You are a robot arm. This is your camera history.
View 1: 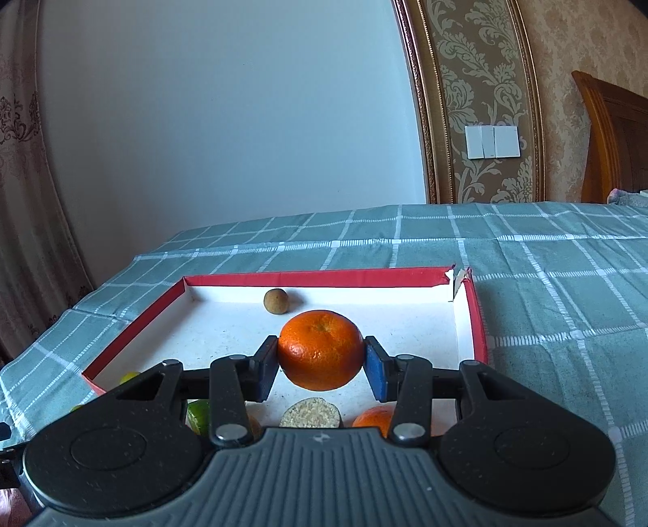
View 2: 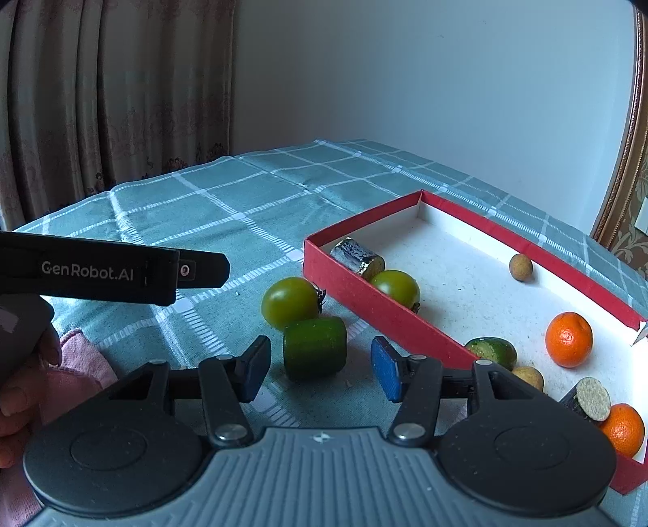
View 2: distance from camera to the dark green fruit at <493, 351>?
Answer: ~5.8 inches
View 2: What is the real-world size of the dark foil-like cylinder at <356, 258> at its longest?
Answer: ~1.4 inches
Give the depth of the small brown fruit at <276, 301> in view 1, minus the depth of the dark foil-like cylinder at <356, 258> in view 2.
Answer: 3.6 inches
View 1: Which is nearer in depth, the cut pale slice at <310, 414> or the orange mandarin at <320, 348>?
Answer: the orange mandarin
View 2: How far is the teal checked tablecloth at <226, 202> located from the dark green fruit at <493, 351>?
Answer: ~11.7 inches
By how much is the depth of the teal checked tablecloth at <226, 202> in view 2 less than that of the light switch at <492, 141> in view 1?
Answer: 13.0 inches
